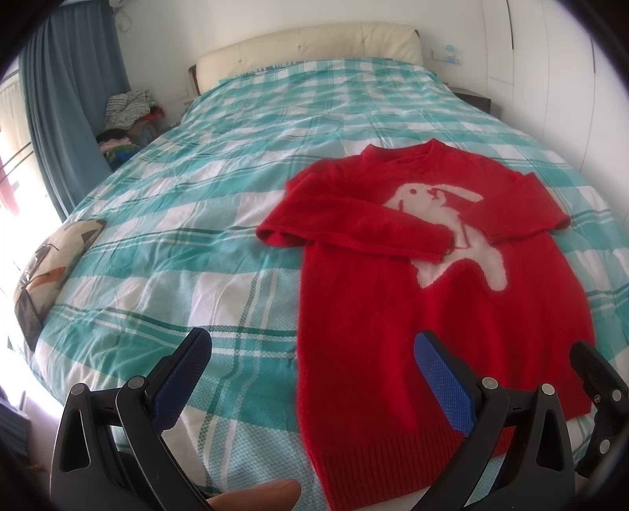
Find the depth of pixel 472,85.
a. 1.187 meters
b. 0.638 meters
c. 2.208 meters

a

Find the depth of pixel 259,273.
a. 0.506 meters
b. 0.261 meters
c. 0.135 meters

b

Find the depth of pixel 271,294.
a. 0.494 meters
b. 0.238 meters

b

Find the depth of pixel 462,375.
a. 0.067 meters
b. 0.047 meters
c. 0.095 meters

a

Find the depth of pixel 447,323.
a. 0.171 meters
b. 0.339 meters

a

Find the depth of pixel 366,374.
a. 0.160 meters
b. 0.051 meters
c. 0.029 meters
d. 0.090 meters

a

